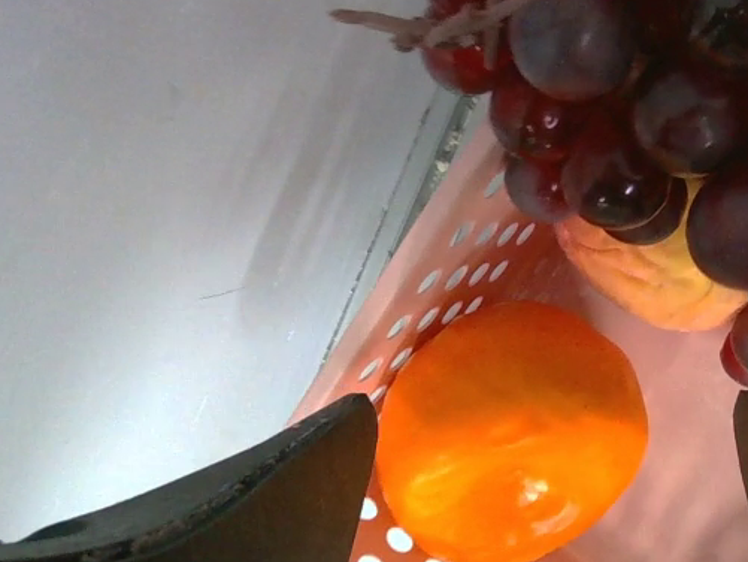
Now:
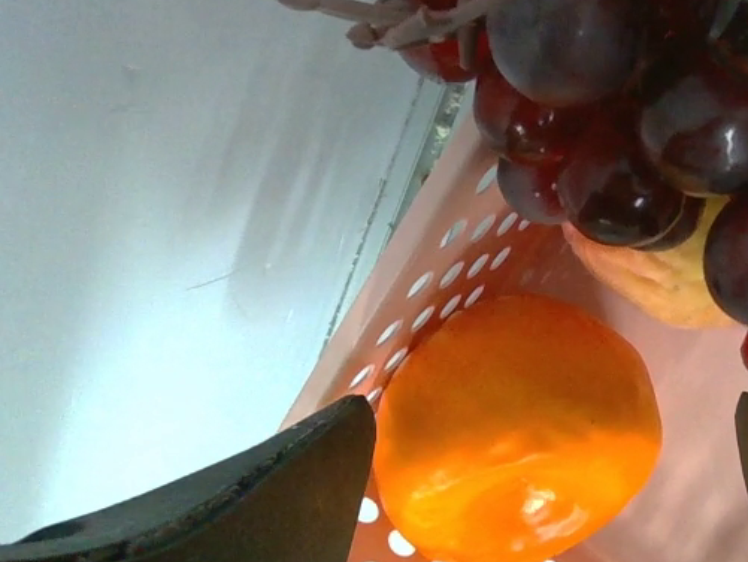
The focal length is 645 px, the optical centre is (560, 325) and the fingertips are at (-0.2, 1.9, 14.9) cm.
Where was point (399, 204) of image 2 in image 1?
[399, 232]
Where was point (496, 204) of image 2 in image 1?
[501, 208]
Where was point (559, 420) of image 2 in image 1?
[555, 403]
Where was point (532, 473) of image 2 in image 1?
[528, 456]
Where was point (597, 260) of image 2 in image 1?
[590, 262]
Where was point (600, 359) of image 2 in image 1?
[593, 353]
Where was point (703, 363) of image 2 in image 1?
[687, 371]
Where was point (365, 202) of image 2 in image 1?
[366, 232]
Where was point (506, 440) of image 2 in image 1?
[506, 423]
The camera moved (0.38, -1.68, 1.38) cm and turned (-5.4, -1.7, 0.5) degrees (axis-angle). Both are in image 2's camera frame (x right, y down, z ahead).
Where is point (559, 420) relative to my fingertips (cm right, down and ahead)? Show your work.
Same point in image 1: (555, 403)
Lens distortion: small
Corrected for the turn = (555, 403) rotated by (5.4, 1.7, -0.5) degrees = (575, 342)
Disparity in y = 342 − 420 = -78 px
Pixels from centre = 342 − 325 = 17 px
Depth = (focal length × move down − pixels from centre × move ahead) / disparity = (645 × (-1.68) − 17 × 1.38) / (-78) = (-1083.6 − 23.46) / (-78) = -1107.06 / (-78) = 14.2 cm
Right of the camera = (x − centre x) × depth / focal length = (559 − 560) × 14.2 / 645 = 0.0 cm
Down from the camera = (y − centre y) × depth / focal length = (420 − 325) × 14.2 / 645 = 2.1 cm
Offset = (right, down, depth) − fingertips = (0.0, 2.1, 14.2) − (-0.2, 1.9, 14.9) = (0.2, 0.2, -0.7) cm
If I closed now, would that point be between the fingertips? yes
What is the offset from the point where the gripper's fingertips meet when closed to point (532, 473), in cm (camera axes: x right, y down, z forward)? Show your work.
Same point in image 1: (528, 456)
Lens distortion: small
Corrected for the turn = (528, 456) rotated by (5.4, 1.7, -0.5) degrees = (548, 394)
Disparity in y = 394 − 473 = -79 px
Pixels from centre = 394 − 325 = 69 px
Depth = (focal length × move down − pixels from centre × move ahead) / disparity = (645 × (-1.68) − 69 × 1.38) / (-79) = (-1083.6 − 95.22) / (-79) = -1178.82 / (-79) = 14.9 cm
Right of the camera = (x − centre x) × depth / focal length = (532 − 560) × 14.9 / 645 = -0.6 cm
Down from the camera = (y − centre y) × depth / focal length = (473 − 325) × 14.9 / 645 = 3.4 cm
Offset = (right, down, depth) − fingertips = (-0.6, 3.4, 14.9) − (-0.2, 1.9, 14.9) = (-0.4, 1.5, 0.0) cm
If I closed now, would that point be between the fingertips? yes
